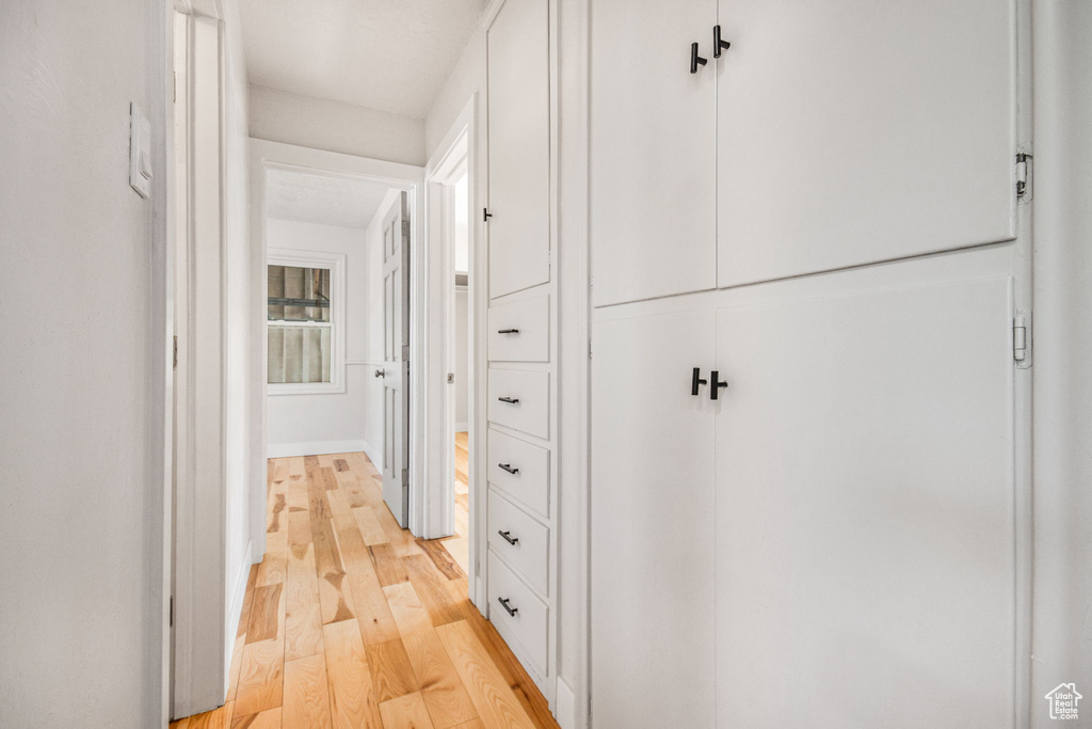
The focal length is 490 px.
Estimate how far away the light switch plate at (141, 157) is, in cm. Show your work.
Edges: (141, 108), (141, 196)
Real size ~ 11.7 cm
Apparent size = 196 - 108 = 88 px
Distance = focal length * real size / apparent size = 490 * 11.7 / 88 = 65.1 cm
